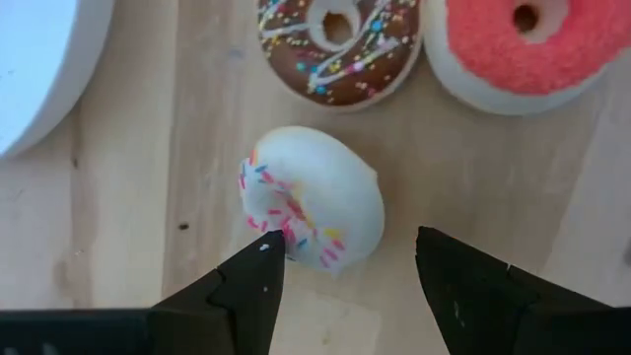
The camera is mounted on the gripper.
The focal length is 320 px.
Between the tiny red donut located at (523, 44) and the tiny white sprinkled donut located at (311, 198), how far is it? Give it in cm. Leave out the unit.
6.9
What's the straight distance from the tiny brown donut located at (340, 40) over to pixel (167, 94)? Give it in cm. Leave out the unit.
7.4
Kindly provide the distance between pixel (473, 173) and pixel (80, 258). Give it in cm. Leave out the unit.
18.9
What's the depth to pixel (233, 69)? Give it in cm. Leave out the unit.
11.7
Could you estimate how far the tiny red donut located at (523, 44) is from the camera? Give it in cm. Leave out the unit.
7.8
Which object lies further away from the lens, pixel (526, 249) or pixel (80, 258)?
pixel (80, 258)
